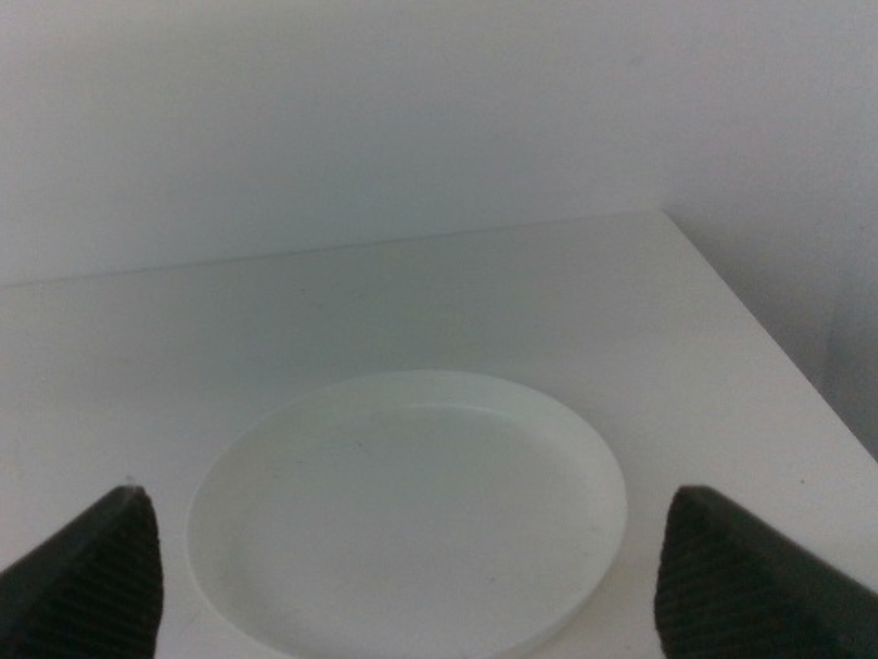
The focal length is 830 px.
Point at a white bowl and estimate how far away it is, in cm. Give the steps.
Location: (408, 509)
Edges: (191, 514), (626, 514)
Apparent size = 626 - 191 = 435 px
Physical size ~ 18.1 cm
Depth = focal length * physical size / apparent size = 830 * 18.1 / 435 = 34.5 cm
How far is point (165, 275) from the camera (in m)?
0.640
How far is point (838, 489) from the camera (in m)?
0.348
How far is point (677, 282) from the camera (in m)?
0.531
